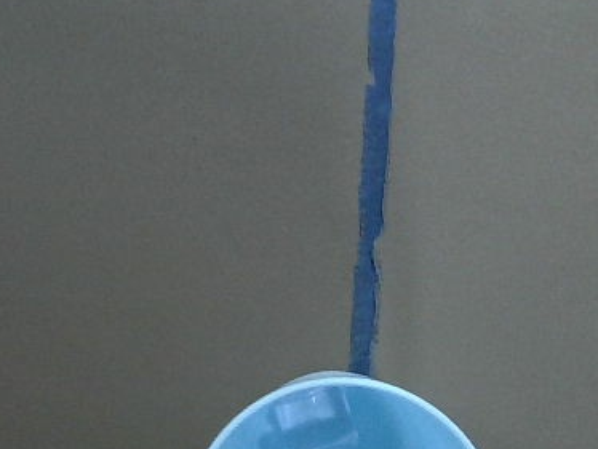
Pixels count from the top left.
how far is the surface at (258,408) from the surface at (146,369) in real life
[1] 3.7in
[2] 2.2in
[1] 3.7in
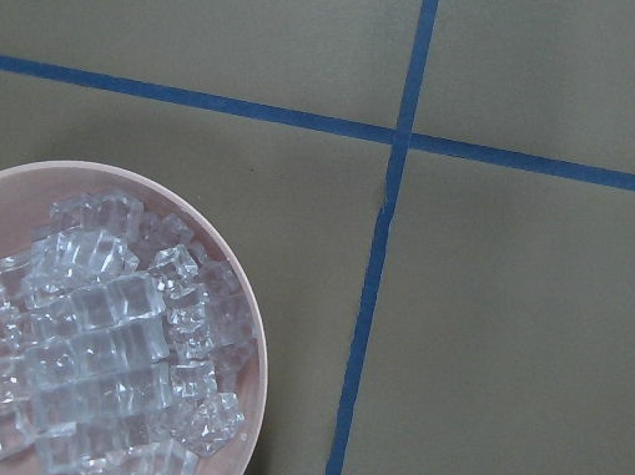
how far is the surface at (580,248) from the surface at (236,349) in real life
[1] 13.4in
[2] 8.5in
[2] 8.5in
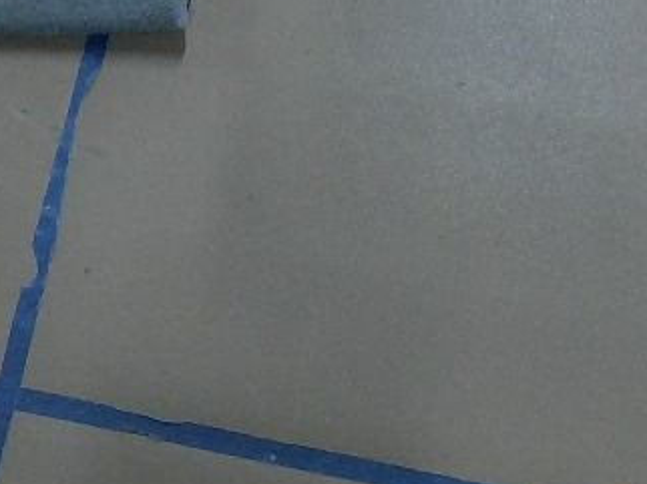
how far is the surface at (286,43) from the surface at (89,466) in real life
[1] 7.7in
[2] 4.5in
[1] 7.7in
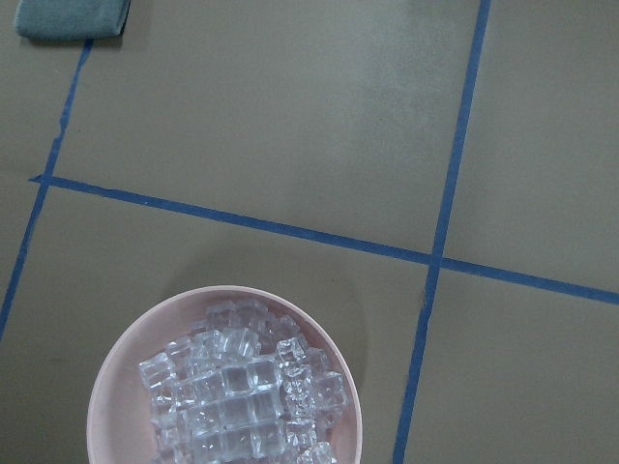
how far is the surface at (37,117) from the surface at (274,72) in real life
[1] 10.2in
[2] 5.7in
[1] 10.2in
